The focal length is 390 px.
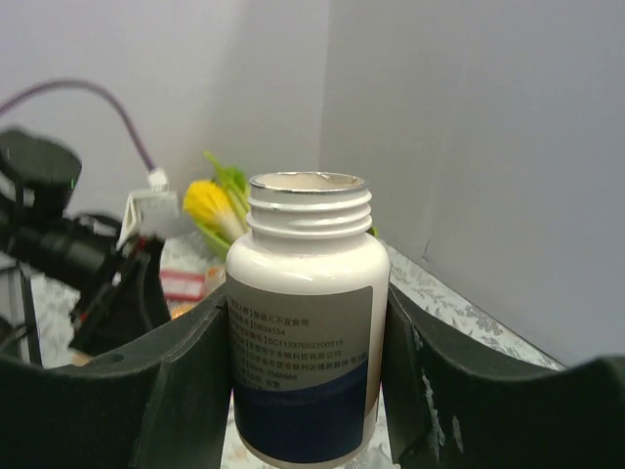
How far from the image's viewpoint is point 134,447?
0.064 meters

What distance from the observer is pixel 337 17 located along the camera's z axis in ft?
2.885

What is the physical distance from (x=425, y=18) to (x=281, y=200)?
750 mm

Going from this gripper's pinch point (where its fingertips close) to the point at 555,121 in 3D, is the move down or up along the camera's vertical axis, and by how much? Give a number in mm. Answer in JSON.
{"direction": "up", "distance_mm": 194}

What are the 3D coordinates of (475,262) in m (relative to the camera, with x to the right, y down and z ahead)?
(0.318, 0.046, 0.750)

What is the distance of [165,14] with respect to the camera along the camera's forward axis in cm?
70.4

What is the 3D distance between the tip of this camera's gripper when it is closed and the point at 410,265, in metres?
0.738

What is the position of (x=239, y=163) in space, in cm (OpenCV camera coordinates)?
(-18.0, -18.5, 94.4)

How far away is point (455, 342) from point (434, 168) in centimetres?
73.8

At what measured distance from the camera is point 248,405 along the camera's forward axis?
0.113 m

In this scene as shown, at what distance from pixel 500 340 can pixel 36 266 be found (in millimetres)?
695

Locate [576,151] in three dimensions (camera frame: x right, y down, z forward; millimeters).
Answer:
(385, -127, 553)

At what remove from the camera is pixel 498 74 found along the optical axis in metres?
0.617

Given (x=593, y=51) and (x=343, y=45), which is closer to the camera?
(x=593, y=51)

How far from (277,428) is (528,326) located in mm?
718

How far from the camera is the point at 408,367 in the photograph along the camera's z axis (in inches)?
3.81

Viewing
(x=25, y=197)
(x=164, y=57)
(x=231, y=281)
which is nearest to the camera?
(x=231, y=281)

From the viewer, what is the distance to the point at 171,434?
74mm

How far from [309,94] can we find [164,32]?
36.8 centimetres

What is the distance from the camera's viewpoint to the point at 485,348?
84mm

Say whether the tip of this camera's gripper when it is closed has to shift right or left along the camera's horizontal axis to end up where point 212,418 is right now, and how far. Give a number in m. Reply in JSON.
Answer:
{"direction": "left", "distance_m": 0.026}

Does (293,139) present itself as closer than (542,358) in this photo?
No

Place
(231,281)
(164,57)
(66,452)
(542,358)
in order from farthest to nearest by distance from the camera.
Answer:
1. (164,57)
2. (542,358)
3. (231,281)
4. (66,452)

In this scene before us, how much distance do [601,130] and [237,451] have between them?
65.4 cm

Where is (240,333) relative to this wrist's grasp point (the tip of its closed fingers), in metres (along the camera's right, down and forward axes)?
(-0.019, 0.008, -0.040)

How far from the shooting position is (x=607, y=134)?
1.696 feet

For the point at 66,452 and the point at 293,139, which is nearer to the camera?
the point at 66,452
